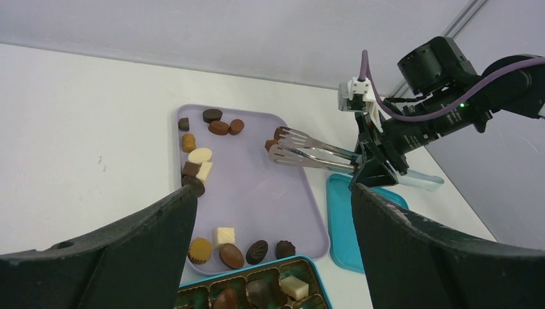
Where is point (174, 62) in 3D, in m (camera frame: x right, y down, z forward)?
(-0.220, -0.199, 0.594)

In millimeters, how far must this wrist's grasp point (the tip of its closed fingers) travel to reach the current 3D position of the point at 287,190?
331

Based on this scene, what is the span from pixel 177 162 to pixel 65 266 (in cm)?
38.9

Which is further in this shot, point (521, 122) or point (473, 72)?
point (521, 122)

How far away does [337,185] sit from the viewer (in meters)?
0.532

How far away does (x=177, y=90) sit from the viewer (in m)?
0.534

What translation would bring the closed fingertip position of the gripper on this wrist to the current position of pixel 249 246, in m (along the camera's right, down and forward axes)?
(-0.037, 0.107, 0.236)

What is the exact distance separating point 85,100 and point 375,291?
0.495 meters

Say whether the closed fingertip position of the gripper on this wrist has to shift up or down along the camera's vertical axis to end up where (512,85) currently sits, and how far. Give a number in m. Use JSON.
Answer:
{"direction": "up", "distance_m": 0.094}

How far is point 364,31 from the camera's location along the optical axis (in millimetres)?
701

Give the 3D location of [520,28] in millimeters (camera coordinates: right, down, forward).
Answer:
(579, -302, 653)

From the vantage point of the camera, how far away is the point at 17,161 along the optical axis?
0.341 metres

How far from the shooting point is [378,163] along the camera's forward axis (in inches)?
15.80

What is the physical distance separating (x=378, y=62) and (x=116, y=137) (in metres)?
0.703

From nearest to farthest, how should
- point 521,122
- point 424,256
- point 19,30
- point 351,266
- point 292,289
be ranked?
point 424,256 → point 292,289 → point 351,266 → point 19,30 → point 521,122

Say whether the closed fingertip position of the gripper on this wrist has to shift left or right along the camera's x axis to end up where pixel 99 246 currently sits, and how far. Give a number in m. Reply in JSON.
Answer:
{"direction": "left", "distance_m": 0.044}

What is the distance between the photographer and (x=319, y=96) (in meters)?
0.725

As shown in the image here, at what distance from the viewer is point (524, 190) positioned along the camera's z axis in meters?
0.650

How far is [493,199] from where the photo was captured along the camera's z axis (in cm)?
70.2

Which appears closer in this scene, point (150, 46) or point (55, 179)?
point (55, 179)

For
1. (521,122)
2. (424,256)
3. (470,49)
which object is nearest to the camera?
(424,256)

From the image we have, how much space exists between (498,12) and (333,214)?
2.236 ft

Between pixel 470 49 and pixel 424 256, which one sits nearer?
pixel 424 256

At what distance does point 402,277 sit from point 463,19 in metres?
0.904

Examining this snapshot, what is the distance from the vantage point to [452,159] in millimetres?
789

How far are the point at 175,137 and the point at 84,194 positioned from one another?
15.7 cm

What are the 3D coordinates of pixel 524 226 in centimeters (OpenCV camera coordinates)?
(58.7, 16.9, 65.1)
